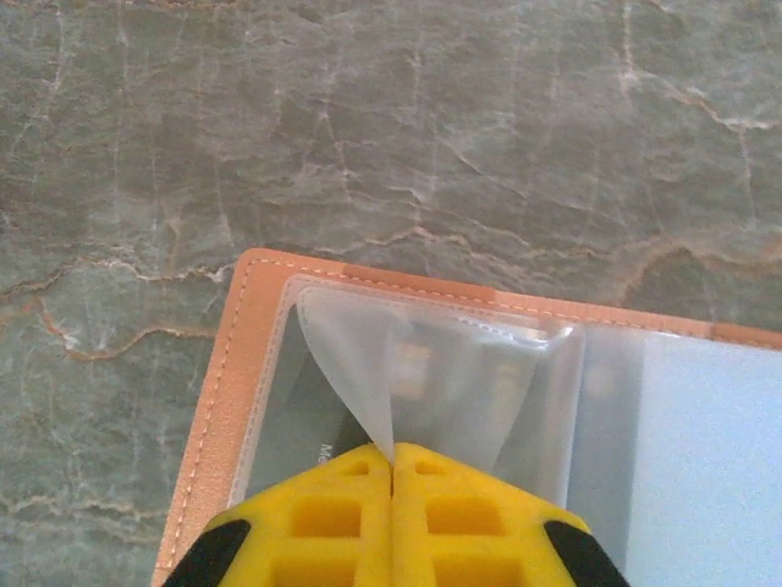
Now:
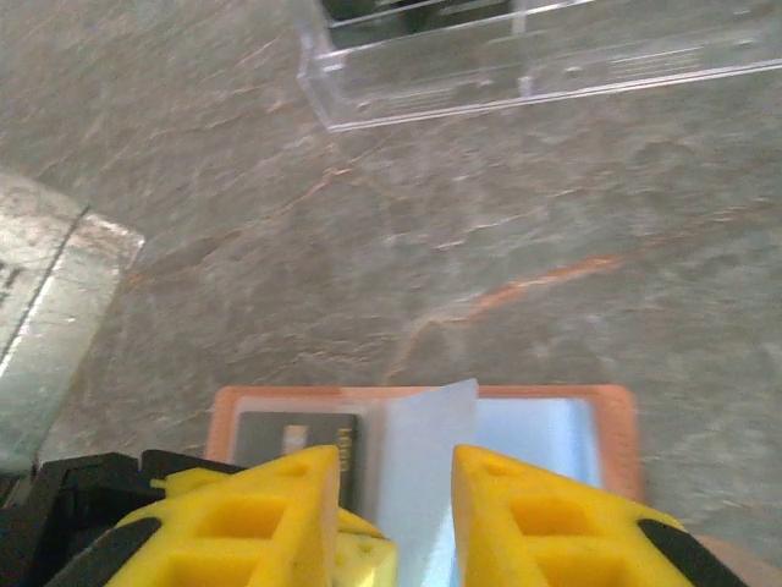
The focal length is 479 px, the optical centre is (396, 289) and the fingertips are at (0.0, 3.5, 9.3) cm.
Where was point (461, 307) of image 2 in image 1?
[746, 242]
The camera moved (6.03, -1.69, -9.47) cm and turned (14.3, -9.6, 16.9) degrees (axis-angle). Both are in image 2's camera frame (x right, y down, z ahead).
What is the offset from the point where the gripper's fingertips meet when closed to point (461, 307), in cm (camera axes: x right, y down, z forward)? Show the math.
Match in image 1: (746, 242)
Lens distortion: small
Corrected for the turn = (746, 242) rotated by (-14.3, 9.6, -16.9) degrees = (860, 237)
Parallax in x = 860 - 461 = 399 px
Pixels from centre = 860 - 396 = 464 px
Depth = (focal length * move right - pixels from centre * move ahead) / parallax = (479 * 6.03 - 464 * (-9.47)) / 399 = (2888.37 - (-4394.08)) / 399 = 7282.45 / 399 = 18.3 cm
Right of the camera = (x - centre x) * depth / focal length = (461 - 396) * 18.3 / 479 = 2.5 cm
Down from the camera = (y - centre y) * depth / focal length = (307 - 289) * 18.3 / 479 = 0.7 cm
Offset = (right, down, depth) - fingertips = (2.5, 0.7, 18.3) - (0.0, 3.5, 9.3) = (2.5, -2.8, 9.0) cm
Between the fingers? no
